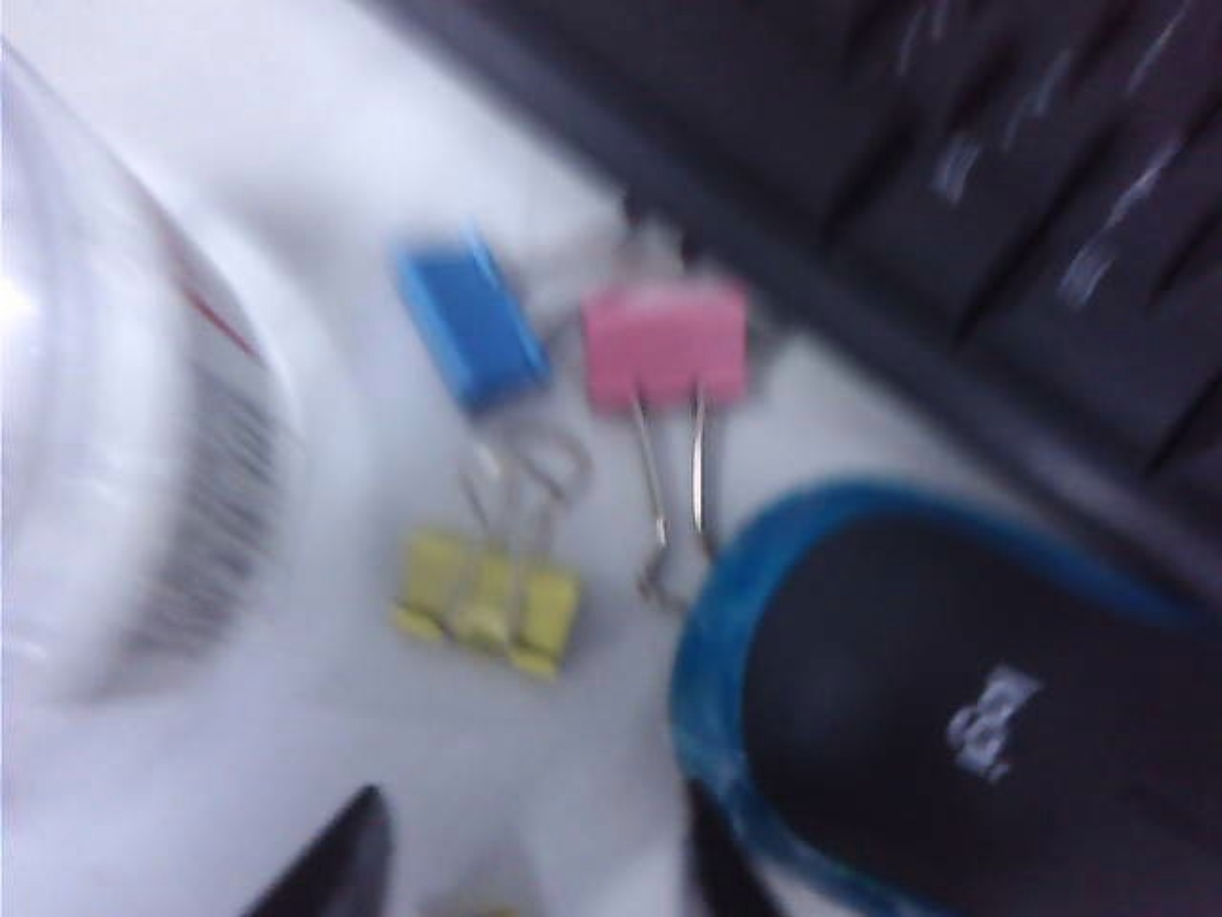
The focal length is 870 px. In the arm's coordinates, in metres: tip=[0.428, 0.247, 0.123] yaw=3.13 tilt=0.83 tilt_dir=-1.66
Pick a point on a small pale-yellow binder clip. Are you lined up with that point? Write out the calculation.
Small pale-yellow binder clip: pixel (491, 595)
Where the gripper would land if lowered vertically: (543, 768)
Gap right in the image ≈ -0.008 m
Gap up in the image ≈ 0.024 m
Image right, in the arm's axes = (cos(yaw), sin(yaw)) = (cos(3.13), sin(3.13)) = (-1.000, 0.012)
Image up, in the arm's axes = (-sin(yaw), cos(yaw)) = (-0.012, -1.000)
Move = gap right × image right + gap up × image up = -0.008 × (-1.000, 0.012) + 0.024 × (-0.012, -1.000) = (0.008, -0.024) m
Goal = tip + move = (0.428, 0.247) + (0.008, -0.024) = (0.436, 0.223) m
Length of the move = √(0.008² + (-0.024)²) = 0.025 m
Lined up (within 0.02 m)? 0.025 ≥ 0.02, so no
